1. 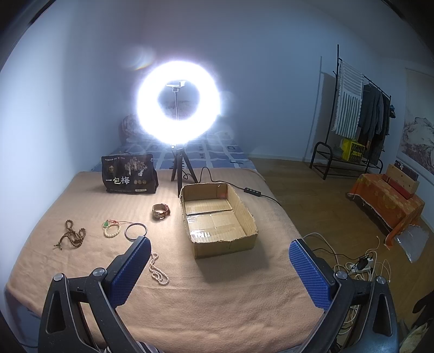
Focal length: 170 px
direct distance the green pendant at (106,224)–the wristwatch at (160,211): 19.5 cm
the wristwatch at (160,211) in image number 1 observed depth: 53.0 cm
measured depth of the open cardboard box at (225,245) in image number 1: 37.5 cm
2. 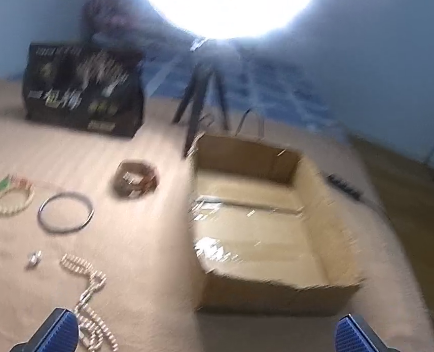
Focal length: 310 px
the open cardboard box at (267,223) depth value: 40.4 cm
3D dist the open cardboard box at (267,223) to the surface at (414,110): 189.3 cm
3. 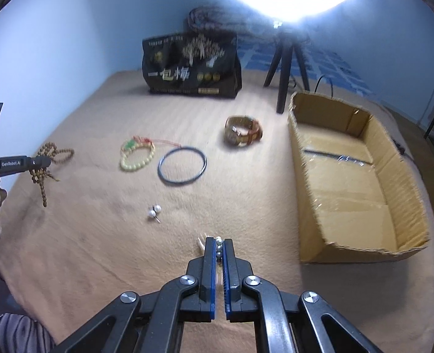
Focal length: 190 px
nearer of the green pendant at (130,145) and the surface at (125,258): The surface at (125,258)
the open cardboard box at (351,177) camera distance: 23.0 cm
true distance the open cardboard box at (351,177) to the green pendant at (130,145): 36.4 cm
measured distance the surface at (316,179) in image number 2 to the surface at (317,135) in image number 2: 35.8 cm
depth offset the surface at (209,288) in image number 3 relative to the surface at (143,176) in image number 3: -18.8 cm
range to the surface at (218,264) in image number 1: 37.5 cm
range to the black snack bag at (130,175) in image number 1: 58.6 cm
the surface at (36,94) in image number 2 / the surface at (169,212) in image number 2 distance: 35.7 cm
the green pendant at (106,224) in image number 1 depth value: 44.1 cm
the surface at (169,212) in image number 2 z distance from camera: 39.1 cm
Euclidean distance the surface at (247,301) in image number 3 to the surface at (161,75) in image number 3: 47.0 cm
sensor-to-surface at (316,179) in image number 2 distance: 42.0 cm
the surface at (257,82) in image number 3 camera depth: 45.2 cm
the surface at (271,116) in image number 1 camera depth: 179.2 cm
